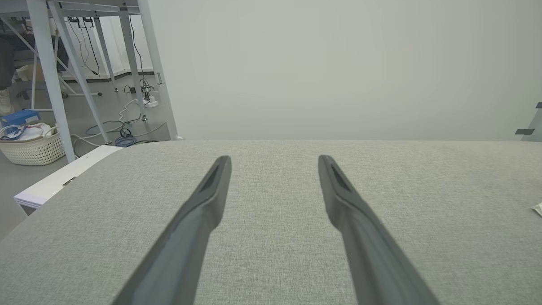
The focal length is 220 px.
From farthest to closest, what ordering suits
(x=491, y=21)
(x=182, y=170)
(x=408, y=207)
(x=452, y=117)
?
(x=452, y=117)
(x=491, y=21)
(x=182, y=170)
(x=408, y=207)

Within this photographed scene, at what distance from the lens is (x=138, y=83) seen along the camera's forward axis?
141.9 centimetres

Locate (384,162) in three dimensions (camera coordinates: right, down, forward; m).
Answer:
(0.193, 0.017, 0.377)

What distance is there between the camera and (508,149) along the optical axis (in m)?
0.437

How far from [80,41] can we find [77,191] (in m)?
2.385

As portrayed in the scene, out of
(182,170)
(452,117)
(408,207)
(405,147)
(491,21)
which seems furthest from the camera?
(452,117)

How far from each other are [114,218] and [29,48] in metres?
2.416

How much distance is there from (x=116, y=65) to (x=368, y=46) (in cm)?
298.4

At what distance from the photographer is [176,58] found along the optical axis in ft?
2.011

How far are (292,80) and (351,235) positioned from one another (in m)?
0.610

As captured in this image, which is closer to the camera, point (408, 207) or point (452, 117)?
point (408, 207)

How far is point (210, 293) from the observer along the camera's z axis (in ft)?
0.655

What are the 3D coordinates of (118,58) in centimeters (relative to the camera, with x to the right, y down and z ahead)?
(-188.1, -116.8, 257.8)

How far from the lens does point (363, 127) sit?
2.316ft

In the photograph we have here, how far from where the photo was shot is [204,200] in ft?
0.251

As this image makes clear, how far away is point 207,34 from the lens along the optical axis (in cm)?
57.8

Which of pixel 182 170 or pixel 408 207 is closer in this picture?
pixel 408 207

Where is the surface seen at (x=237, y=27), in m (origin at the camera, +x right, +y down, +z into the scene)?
(-0.089, -0.331, 0.566)

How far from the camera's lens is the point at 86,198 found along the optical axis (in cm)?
31.4

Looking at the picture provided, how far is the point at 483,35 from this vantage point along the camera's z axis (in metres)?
0.555

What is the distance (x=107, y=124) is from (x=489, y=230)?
188.2cm

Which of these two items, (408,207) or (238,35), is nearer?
(408,207)

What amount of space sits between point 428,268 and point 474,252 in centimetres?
6.3
